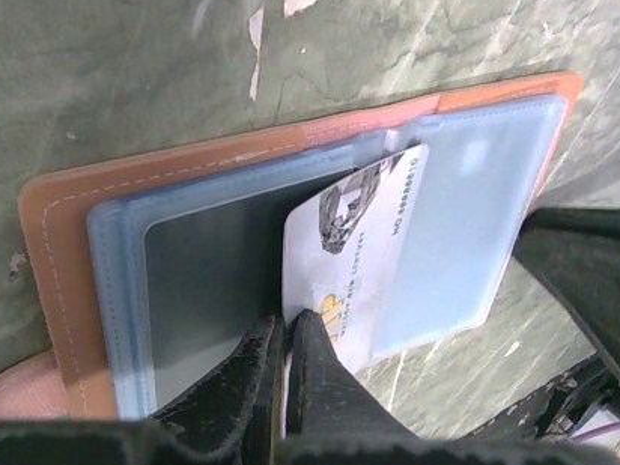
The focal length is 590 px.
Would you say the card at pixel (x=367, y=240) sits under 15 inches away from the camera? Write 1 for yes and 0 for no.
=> 1
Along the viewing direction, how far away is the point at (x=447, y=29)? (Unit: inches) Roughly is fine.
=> 6
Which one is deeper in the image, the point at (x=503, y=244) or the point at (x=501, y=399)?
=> point at (x=501, y=399)
